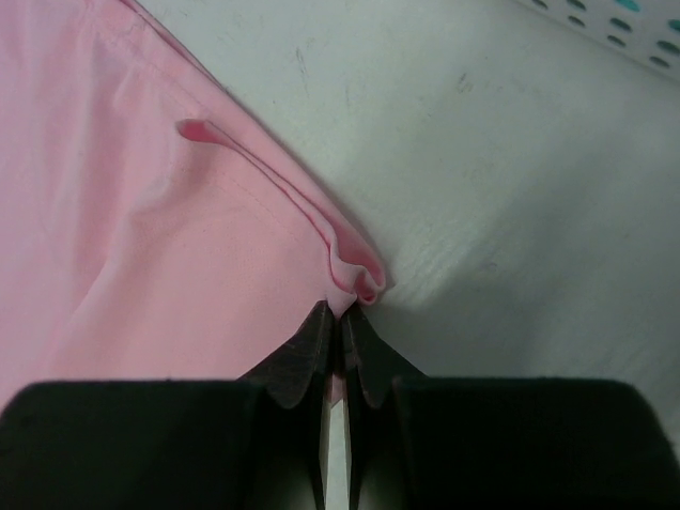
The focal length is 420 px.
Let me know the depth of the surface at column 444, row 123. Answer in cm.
That's 14.1 centimetres.
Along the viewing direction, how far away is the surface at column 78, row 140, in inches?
I'd say 8.7 inches.
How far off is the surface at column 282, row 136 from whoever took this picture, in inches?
That's 6.7 inches.
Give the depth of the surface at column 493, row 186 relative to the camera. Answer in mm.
134 millimetres.
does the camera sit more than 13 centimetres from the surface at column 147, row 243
Yes
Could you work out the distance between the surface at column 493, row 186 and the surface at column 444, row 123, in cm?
About 2.7 centimetres.
